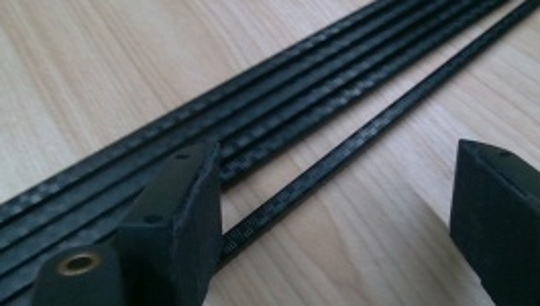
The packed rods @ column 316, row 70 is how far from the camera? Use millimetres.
130 millimetres.
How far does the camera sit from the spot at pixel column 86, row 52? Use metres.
0.141 metres.
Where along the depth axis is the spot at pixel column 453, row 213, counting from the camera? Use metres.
0.106 metres.
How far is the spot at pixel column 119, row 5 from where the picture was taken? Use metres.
0.149 metres.
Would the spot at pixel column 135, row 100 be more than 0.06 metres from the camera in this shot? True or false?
True.
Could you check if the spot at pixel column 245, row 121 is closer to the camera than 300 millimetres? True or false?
True.
